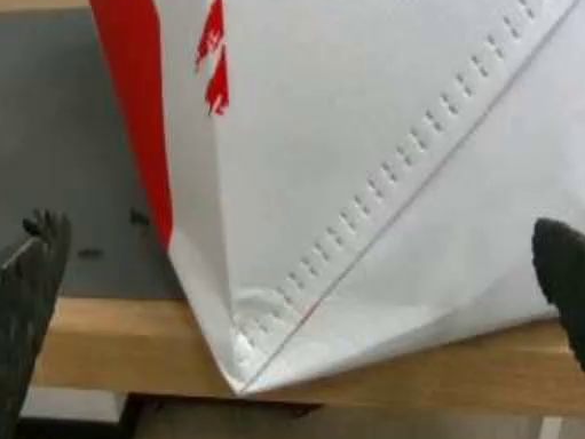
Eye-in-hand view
The distance from the camera to the surface at [571, 97] comes out to 19.0 cm.
Comparing how far the surface at [221, 258] and the surface at [64, 61] are from the camera, the nearer is the surface at [221, 258].
The 3D distance between the surface at [221, 258] and the surface at [571, 97] comes to 12.3 cm.
The distance of the surface at [484, 356] from the surface at [331, 44] is about 11.0 cm.
The surface at [261, 202] has a depth from the camera of 18.0 cm.
Measured from the camera, the surface at [484, 356] is 21.3 cm away.
Between the surface at [331, 44] and the surface at [33, 202], the one that comes first in depth is the surface at [331, 44].
